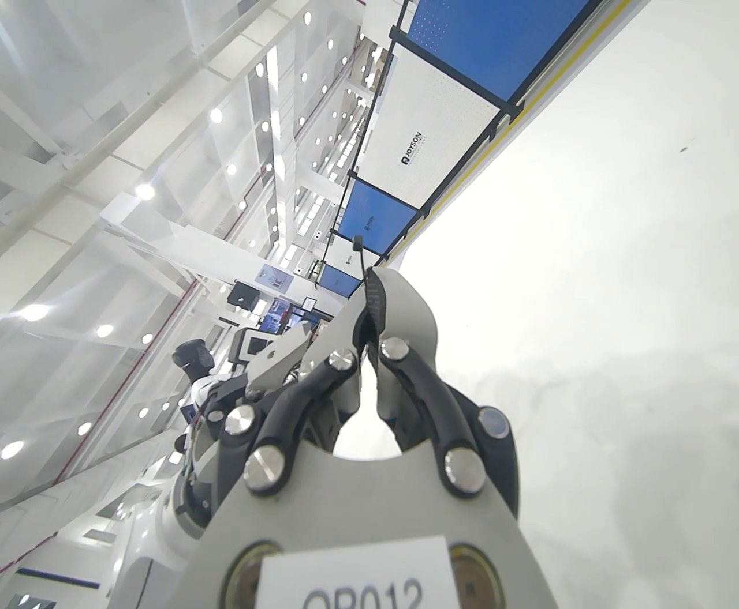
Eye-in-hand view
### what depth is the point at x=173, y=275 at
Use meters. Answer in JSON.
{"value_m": 5.10}

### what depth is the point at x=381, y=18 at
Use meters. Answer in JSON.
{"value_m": 5.15}

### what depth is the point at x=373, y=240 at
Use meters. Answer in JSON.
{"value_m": 3.95}

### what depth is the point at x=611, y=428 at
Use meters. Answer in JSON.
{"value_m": 0.13}

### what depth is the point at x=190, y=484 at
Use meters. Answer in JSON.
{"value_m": 0.19}

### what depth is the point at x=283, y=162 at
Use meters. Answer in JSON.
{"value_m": 5.71}

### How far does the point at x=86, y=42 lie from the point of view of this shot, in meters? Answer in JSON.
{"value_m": 2.94}

